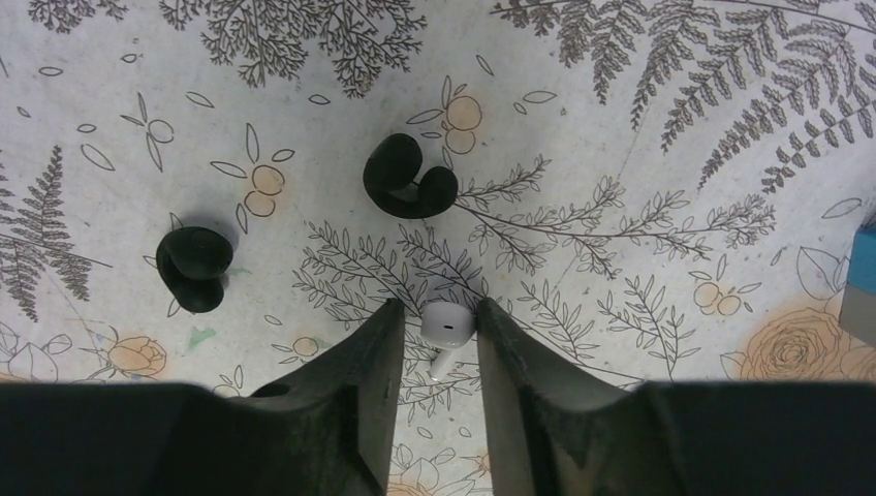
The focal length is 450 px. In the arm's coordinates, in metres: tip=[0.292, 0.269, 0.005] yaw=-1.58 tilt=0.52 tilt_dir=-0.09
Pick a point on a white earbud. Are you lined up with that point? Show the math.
White earbud: at (448, 319)
Where the gripper would land: (439, 307)
Gap right in the image ≈ 0.003 m
Gap up in the image ≈ -0.001 m
Image right, in the arm's axes = (cos(yaw), sin(yaw)) = (cos(-1.58), sin(-1.58)) = (-0.009, -1.000)
Image up, in the arm's axes = (-sin(yaw), cos(yaw)) = (1.000, -0.009)
Move = gap right * image right + gap up * image up = 0.003 * (-0.009, -1.000) + (-0.001) * (1.000, -0.009) = (-0.001, -0.003) m
New position = tip + move = (0.292, 0.269) + (-0.001, -0.003) = (0.291, 0.266) m
Length of the move = sqrt((-0.001)^2 + (-0.003)^2) = 0.003 m
Lined up (within 0.02 m)? 0.003 < 0.02, so yes
